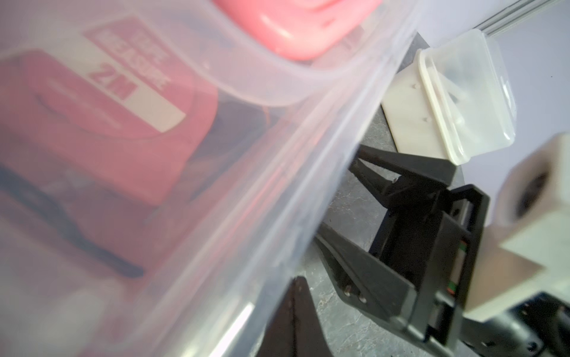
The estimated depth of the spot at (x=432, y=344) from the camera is 9.5cm.
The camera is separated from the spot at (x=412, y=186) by 13.7cm.
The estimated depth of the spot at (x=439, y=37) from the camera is 60.5cm.
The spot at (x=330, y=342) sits 18.5cm from the camera.
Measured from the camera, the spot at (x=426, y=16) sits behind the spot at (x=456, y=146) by 27.1cm.
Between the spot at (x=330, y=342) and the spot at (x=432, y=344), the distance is 11.7cm.
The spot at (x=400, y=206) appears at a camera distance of 15.6cm.
